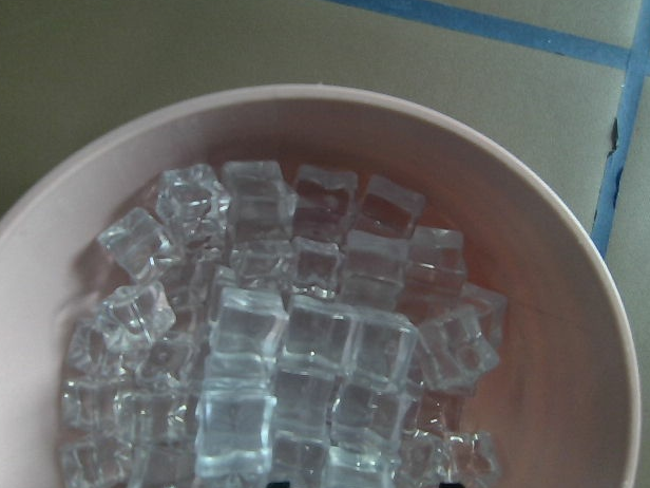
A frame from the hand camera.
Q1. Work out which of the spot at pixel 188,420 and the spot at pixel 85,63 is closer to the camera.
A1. the spot at pixel 188,420

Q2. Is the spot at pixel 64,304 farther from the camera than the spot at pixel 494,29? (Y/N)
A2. N

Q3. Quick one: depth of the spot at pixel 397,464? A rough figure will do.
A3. 186 mm

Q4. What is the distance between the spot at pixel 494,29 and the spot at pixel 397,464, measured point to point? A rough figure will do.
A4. 196 mm

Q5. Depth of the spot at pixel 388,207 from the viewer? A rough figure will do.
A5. 183 mm

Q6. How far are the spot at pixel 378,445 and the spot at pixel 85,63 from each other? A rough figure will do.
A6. 198 mm

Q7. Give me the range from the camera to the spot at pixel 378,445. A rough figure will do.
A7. 182 mm

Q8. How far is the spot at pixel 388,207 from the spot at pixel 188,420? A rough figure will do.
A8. 107 mm

